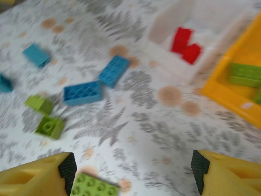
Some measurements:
Prompt: Left or right of the gripper: the long green lego seen at (93, 185)?
Response: left

Prompt: Still short of the long green lego seen at (93, 185) after the jaws advance 0.2 metres straight ahead?
Response: No

